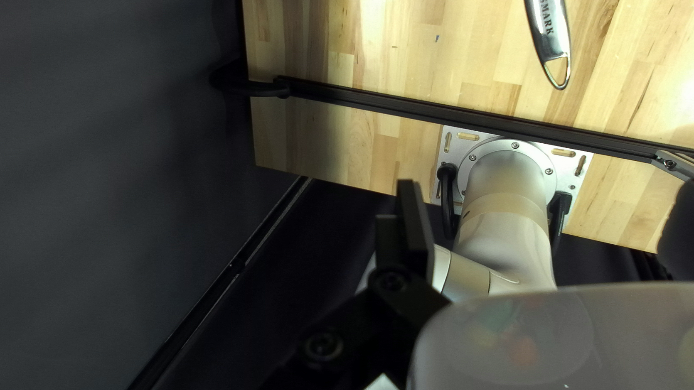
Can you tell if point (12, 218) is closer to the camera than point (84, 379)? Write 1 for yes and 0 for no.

1

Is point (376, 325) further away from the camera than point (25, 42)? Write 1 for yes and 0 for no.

0

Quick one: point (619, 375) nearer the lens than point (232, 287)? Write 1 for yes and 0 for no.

1

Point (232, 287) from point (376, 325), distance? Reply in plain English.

Around 816 millimeters, point to point.

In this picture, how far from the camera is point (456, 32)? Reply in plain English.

It's 513 millimeters away.

